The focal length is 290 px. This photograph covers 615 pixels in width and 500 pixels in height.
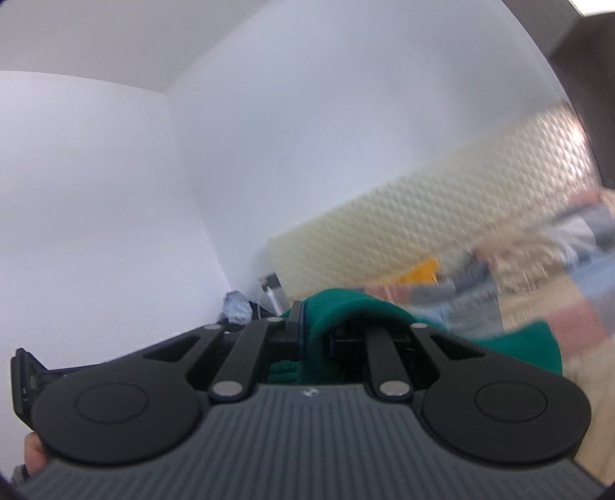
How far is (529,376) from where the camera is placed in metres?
0.049

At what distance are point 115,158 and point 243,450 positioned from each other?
5.733ft

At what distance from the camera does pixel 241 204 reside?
1684 millimetres

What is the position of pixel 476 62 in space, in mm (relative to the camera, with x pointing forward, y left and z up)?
(1020, -791, 857)

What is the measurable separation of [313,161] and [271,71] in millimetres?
623

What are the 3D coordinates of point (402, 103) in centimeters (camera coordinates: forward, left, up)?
(122.2, -43.2, 65.1)

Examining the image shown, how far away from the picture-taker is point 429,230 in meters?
1.160

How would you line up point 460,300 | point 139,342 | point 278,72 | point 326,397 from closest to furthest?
point 326,397, point 460,300, point 139,342, point 278,72

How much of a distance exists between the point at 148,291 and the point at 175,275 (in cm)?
21.5

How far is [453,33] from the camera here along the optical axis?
103.1cm

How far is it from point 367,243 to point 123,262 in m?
1.213

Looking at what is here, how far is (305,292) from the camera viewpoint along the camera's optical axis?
146.6 cm

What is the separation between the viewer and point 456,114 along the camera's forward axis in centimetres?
112.1

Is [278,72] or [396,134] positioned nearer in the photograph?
[396,134]

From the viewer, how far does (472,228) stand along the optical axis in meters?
1.071

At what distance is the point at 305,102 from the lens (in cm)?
141.6

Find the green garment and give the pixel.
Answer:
(346, 312)

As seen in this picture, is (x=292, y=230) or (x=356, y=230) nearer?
(x=356, y=230)
